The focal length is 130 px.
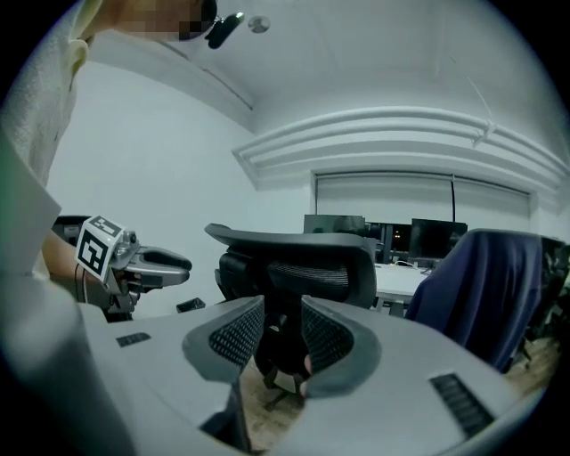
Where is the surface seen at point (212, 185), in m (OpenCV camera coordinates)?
(-0.795, -0.476, 1.342)

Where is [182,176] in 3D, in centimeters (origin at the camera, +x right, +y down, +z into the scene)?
(-98.3, -50.1, 106.1)

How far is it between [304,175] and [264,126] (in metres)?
1.06

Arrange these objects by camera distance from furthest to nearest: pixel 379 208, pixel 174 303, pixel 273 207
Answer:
1. pixel 273 207
2. pixel 379 208
3. pixel 174 303

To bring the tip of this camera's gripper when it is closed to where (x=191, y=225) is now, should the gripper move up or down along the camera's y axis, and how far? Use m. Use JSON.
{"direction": "up", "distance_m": 0.084}

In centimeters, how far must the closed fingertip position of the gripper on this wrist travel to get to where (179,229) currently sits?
138.9

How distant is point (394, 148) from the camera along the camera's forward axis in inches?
41.37

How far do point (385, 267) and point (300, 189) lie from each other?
4.169 feet

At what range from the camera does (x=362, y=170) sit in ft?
4.58

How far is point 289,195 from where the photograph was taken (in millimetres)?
1708

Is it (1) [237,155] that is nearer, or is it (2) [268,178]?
(1) [237,155]

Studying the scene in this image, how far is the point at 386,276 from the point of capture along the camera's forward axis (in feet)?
2.80

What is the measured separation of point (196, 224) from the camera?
1226 mm

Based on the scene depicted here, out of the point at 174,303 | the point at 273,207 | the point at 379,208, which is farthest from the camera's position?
the point at 273,207

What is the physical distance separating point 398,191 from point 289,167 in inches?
54.02

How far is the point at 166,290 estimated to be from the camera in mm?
954

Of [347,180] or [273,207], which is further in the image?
[273,207]

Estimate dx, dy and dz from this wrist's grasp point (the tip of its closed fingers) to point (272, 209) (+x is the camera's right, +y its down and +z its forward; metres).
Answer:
(-0.167, -0.318, 1.730)

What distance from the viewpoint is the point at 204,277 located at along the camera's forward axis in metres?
1.30

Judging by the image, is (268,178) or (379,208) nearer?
(379,208)

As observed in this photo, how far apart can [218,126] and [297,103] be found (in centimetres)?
111.5

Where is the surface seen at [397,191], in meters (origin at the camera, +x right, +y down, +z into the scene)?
(1.302, -0.427, 1.257)

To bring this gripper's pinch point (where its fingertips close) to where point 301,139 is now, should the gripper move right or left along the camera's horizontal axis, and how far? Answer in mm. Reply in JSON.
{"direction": "right", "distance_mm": 182}

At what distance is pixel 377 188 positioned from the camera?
1.37 meters

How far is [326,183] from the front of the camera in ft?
5.47

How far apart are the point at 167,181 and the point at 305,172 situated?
4.899ft

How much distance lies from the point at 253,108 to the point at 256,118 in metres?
0.30
